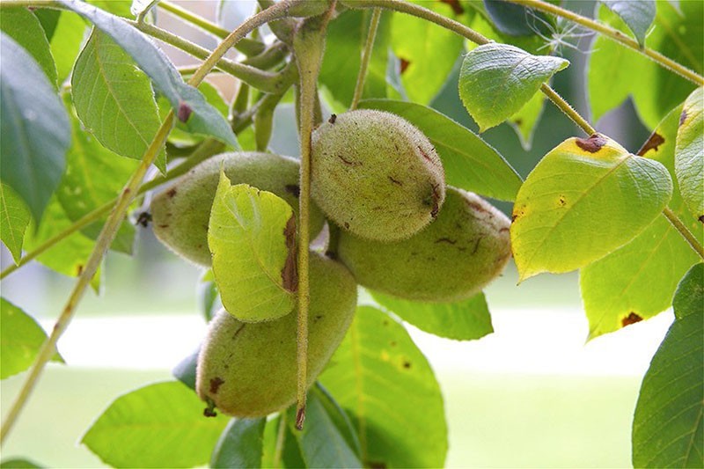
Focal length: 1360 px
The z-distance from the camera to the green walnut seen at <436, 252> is 17.6in.
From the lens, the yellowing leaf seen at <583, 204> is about 15.3in away.
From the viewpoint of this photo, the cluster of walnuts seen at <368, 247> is 17.8in away.
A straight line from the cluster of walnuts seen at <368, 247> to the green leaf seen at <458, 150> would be 1.8in long.
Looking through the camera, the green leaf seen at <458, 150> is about 17.2in away.
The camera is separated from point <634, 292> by 17.5in.
